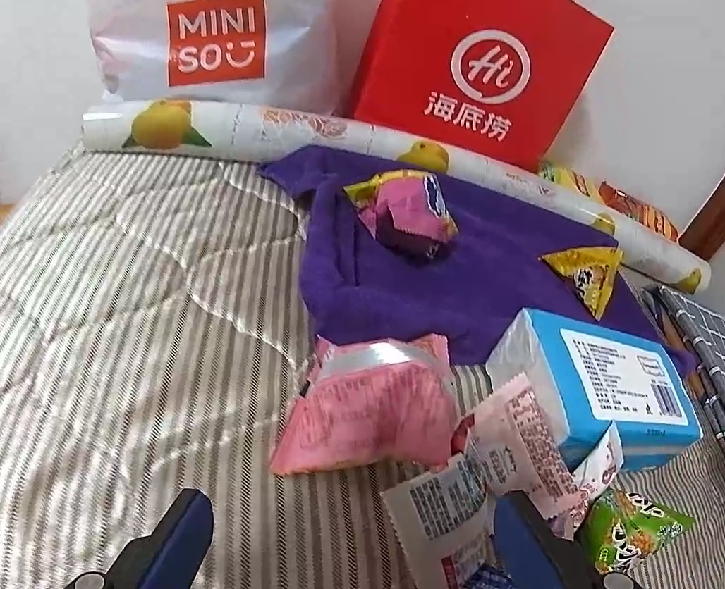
**How much farther from the camera is the spot at (560, 158) than the spot at (223, 548) (cm)?**
44.3 centimetres

**Does the spot at (132, 163) appear deeper in the image than the spot at (580, 502)? True or false?**
true

**Which of these is closer to the viewer: the spot at (425, 443) or the spot at (188, 86)?**
the spot at (425, 443)

**What is the distance between the camera and the spot at (192, 225) (cm)?**
30.8 centimetres

**dist the spot at (188, 86) to the spot at (580, 502) (cm)?**
43.4 centimetres

